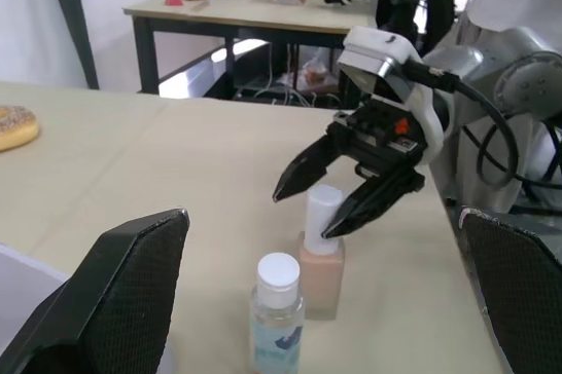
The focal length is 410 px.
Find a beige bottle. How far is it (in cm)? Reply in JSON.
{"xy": [321, 256], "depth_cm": 28.9}
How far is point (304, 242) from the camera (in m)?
0.29
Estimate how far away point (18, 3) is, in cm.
97.0
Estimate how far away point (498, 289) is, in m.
0.08
